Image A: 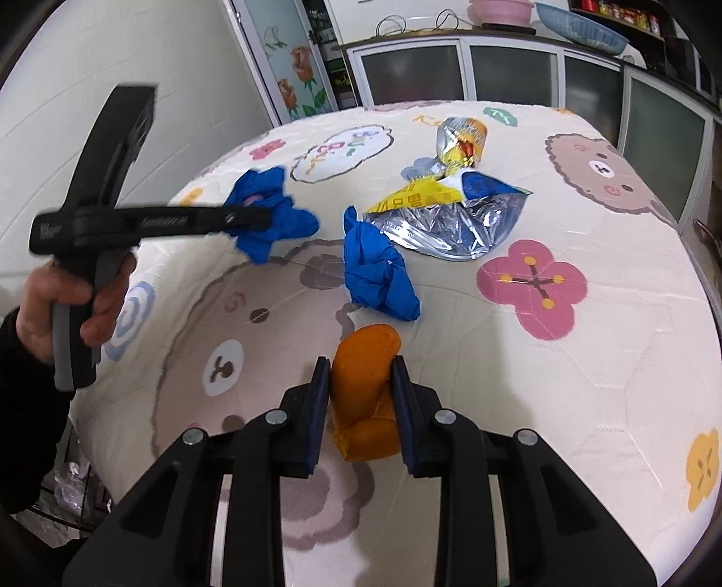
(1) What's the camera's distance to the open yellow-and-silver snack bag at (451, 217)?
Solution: 19.5 centimeters
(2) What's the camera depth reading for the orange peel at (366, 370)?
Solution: 10.9 centimeters
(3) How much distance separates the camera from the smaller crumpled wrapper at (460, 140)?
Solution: 21.0 centimeters
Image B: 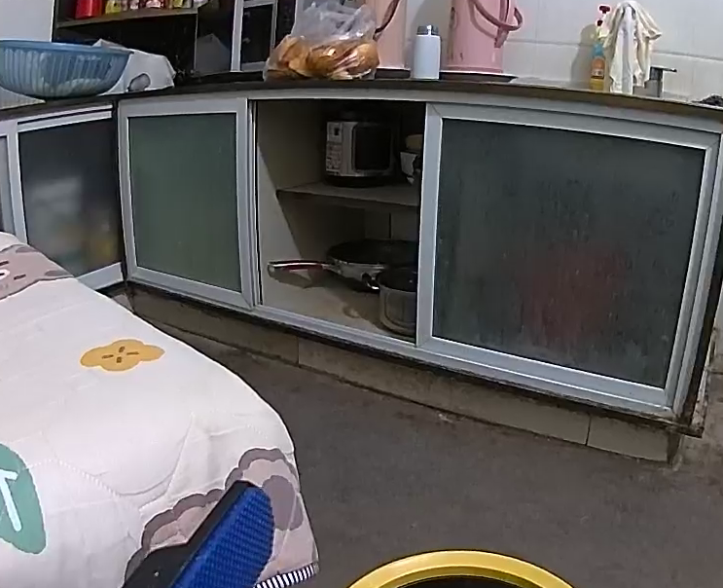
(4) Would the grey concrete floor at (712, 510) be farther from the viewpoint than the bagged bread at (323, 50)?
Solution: No
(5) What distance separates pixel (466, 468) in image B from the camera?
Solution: 118.1 centimeters
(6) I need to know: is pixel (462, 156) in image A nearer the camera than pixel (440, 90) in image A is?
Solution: Yes
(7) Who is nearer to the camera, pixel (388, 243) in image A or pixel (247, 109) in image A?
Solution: Pixel (388, 243) in image A
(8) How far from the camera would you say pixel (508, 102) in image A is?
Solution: 91.1 centimeters
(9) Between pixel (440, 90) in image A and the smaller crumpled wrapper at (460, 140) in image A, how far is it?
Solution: 113.2 centimeters
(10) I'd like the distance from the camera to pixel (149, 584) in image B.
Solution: 8.6 centimeters
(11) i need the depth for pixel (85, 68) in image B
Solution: 163.7 centimeters
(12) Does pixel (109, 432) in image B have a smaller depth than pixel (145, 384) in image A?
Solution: No
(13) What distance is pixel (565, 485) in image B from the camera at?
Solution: 109.9 centimeters
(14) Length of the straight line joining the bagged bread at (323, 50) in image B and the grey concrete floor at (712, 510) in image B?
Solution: 131.4 centimeters
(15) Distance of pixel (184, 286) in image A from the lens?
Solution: 26.1 centimeters
